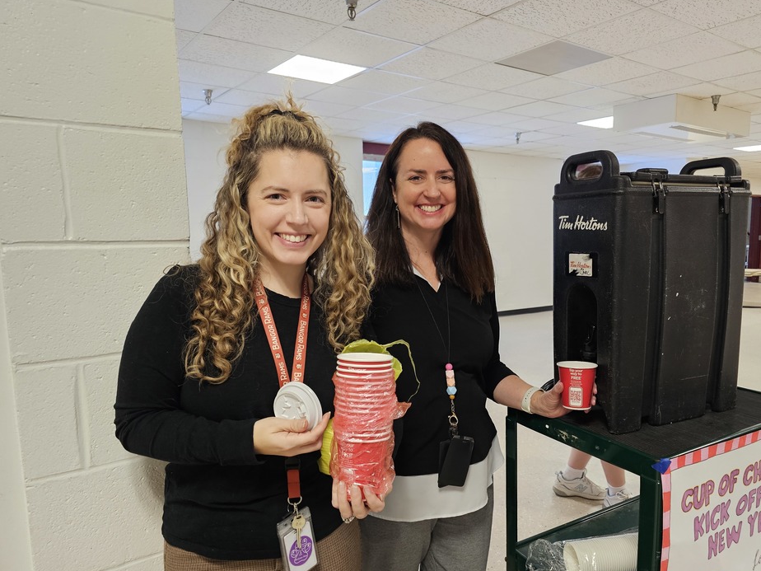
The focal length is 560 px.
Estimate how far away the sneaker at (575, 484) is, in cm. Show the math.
Edges: (553, 484), (605, 492)
True size across the line of sight ≈ 27.3 cm
Size in the image = √((605 - 553)² + (492 - 484)²) = 53 px
Distance from the camera = focal length × true size / size in the image = 560 × 27.3 / 53 = 288.5 cm
